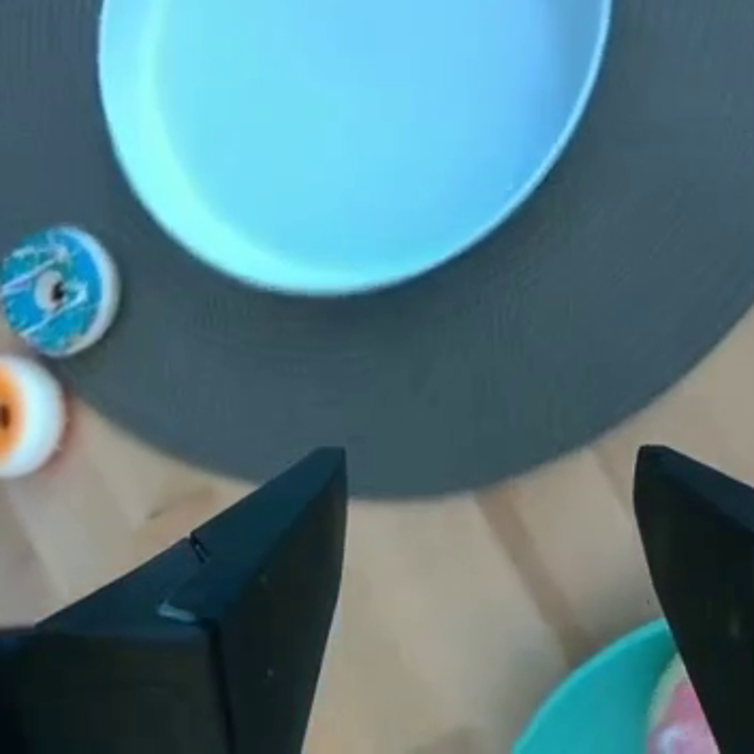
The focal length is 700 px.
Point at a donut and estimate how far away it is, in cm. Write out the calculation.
Pixel: (56, 274)
Edge pixels: (17, 247), (101, 332)
Span in the image = sqrt((101 - 17)^2 + (332 - 247)^2) = 120 px
Real span ≈ 4.8 cm
Distance from the camera = focal length * real span / span in the image = 700 * 4.8 / 120 = 28.0 cm
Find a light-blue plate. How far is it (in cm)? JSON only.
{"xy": [342, 120], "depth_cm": 25.2}
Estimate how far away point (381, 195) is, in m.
0.247
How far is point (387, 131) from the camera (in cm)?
24.7
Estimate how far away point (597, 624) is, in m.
0.228
